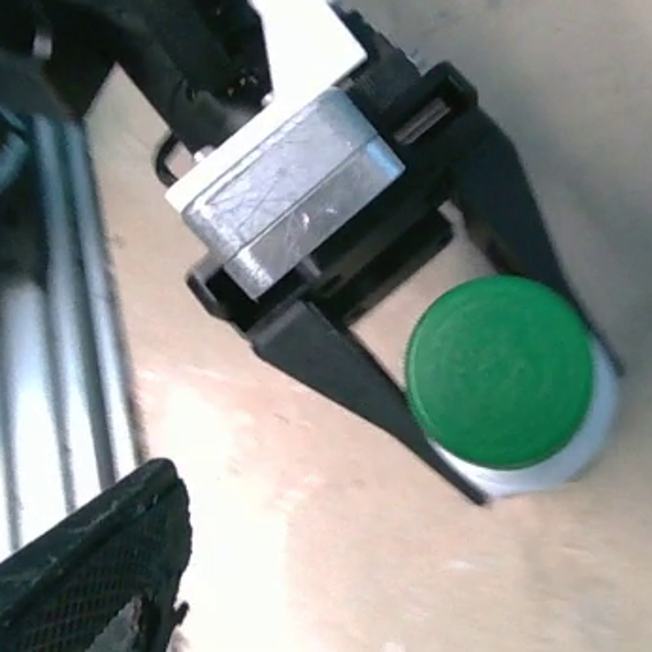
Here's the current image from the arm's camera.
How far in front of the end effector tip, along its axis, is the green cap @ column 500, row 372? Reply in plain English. About 50mm.
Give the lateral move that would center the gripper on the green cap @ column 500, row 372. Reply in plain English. Probably 12mm right.
